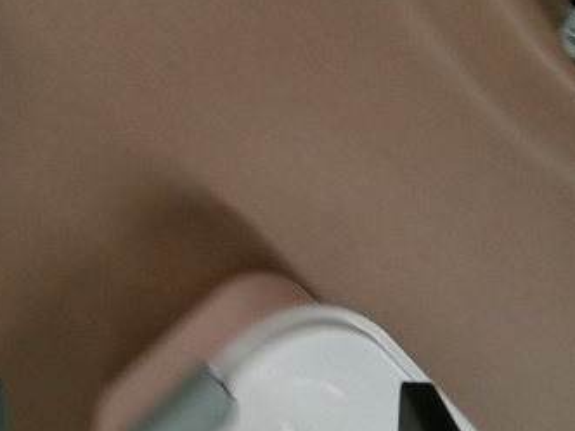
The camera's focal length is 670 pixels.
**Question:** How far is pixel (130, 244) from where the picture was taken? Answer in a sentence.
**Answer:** In this image, the depth of pixel (130, 244) is roughly 498mm.

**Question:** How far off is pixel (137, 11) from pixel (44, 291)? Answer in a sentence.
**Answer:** Between pixel (44, 291) and pixel (137, 11), the distance is 216mm.

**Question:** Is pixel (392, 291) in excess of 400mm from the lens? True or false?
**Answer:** true

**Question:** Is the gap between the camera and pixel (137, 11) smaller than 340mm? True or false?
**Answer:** false

